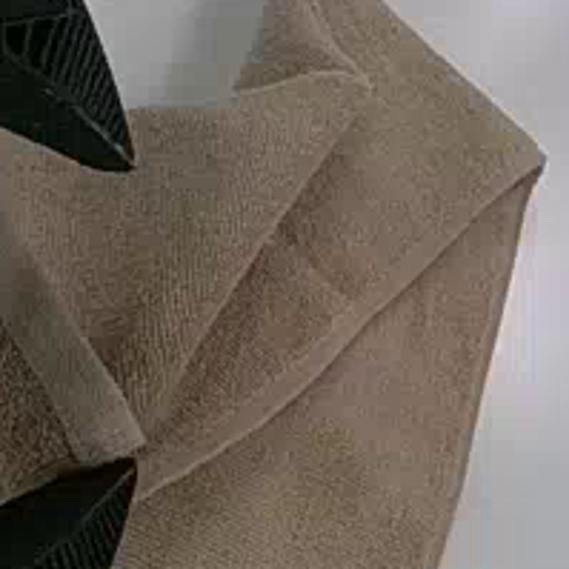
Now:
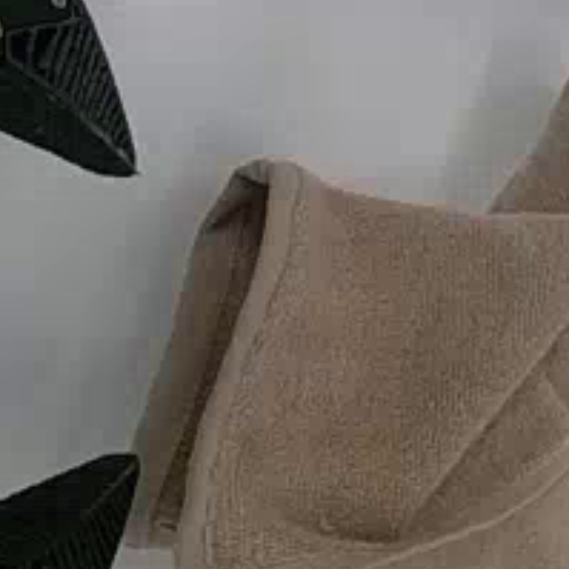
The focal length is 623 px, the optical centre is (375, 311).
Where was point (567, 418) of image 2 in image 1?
[337, 300]
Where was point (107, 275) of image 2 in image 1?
out of view
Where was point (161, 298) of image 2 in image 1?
out of view
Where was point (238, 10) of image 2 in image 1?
out of view
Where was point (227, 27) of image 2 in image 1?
out of view
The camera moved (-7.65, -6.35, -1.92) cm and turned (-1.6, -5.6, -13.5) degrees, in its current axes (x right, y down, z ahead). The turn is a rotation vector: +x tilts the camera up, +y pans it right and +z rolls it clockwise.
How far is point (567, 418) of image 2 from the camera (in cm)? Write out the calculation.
Same point in image 1: (337, 300)
Lens distortion: small
With the camera's turn undone = (337, 300) rotated by (1.6, 5.6, 13.5) degrees = (403, 281)
Parallax in x = 403 − 567 = -164 px
Pixels from centre = 403 − 375 = 28 px
Depth = (focal length × move right − pixels from centre × move ahead) ÷ parallax = (623 × (-7.65) − 28 × (-1.92)) ÷ (-164) = (-4765.95 − (-53.76)) ÷ (-164) = -4712.19 ÷ (-164) = 28.7 cm
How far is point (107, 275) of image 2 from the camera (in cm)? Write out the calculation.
Same point in image 1: out of view, so can't triangulate
Depth ≈ 22.9 cm
